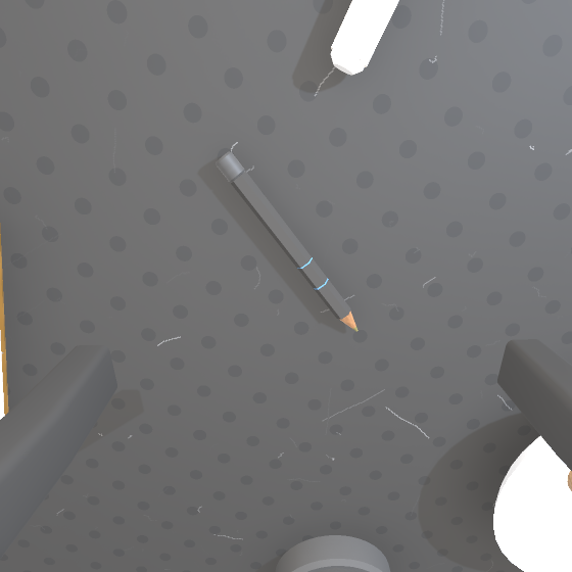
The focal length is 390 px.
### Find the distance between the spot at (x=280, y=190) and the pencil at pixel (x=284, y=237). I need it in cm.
Around 2.4 centimeters.

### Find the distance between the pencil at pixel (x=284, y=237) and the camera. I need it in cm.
Around 19.6 centimeters.

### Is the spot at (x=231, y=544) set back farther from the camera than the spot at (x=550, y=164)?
Yes.

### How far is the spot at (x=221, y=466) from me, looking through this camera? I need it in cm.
Around 26.3 centimeters.

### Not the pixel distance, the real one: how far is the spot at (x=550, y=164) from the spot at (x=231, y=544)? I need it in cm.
Around 32.3 centimeters.

